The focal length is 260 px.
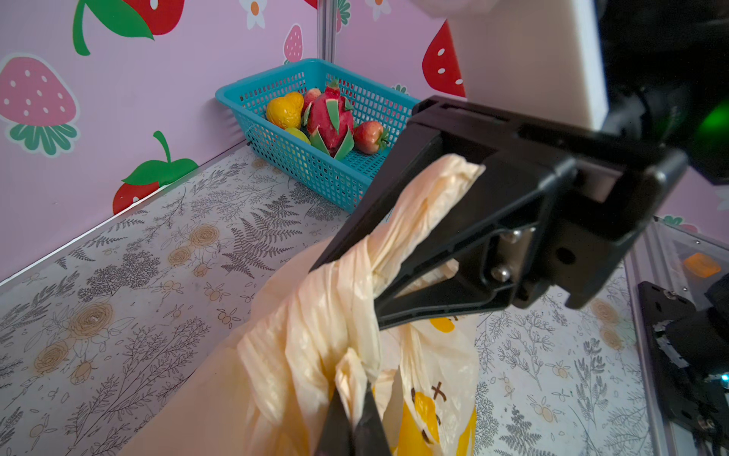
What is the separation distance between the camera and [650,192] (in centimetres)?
7.1

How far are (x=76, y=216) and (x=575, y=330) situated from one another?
0.714 meters

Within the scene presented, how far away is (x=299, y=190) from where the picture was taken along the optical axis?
45.7 cm

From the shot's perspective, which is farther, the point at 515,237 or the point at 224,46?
the point at 224,46

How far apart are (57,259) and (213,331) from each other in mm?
239

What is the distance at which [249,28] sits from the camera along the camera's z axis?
468 mm

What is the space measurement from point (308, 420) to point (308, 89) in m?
0.615

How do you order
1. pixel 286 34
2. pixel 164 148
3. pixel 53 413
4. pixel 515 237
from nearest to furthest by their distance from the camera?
pixel 515 237, pixel 53 413, pixel 164 148, pixel 286 34

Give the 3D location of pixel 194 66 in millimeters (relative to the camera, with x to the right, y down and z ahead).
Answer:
(-258, -263, 413)

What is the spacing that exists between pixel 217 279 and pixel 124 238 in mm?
155

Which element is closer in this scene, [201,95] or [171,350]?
[171,350]

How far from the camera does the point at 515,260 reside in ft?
0.320

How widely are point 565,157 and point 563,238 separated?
0.098ft

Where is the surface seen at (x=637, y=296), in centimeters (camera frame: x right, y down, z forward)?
(44.1, 8.2, 39.4)

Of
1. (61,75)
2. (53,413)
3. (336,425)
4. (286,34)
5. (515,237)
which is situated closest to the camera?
(336,425)

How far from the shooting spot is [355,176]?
1.080ft

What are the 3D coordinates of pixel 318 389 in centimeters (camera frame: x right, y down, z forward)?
(-1.1, 4.3, 7.9)

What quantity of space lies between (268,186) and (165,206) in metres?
0.158

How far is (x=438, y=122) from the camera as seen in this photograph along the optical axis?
0.361 ft

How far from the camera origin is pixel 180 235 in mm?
372

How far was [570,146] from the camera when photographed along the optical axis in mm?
84

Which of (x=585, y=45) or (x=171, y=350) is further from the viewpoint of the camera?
(x=171, y=350)

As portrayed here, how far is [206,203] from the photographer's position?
16.31 inches
